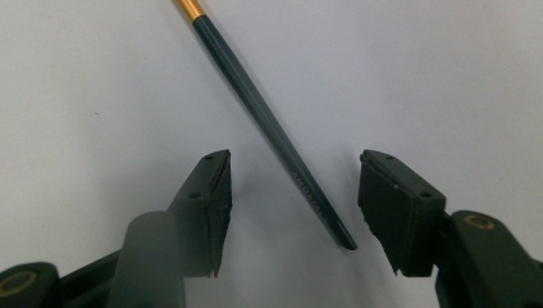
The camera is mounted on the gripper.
> The dark pencil at (269,126) and the white table at (96,63): distance? (Unit: metres) Round it. Format: JSON
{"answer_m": 0.08}
> The surface at (58,168) and the surface at (473,194): distance? (Unit: metres) Round it. Format: JSON
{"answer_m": 0.17}
> The surface at (483,117) and the surface at (482,64): distance? (Unit: metres) Round it. Format: JSON
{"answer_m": 0.02}
> The surface at (74,62) and the surface at (379,63): distance? (Unit: metres) Round it. Format: JSON
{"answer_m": 0.13}
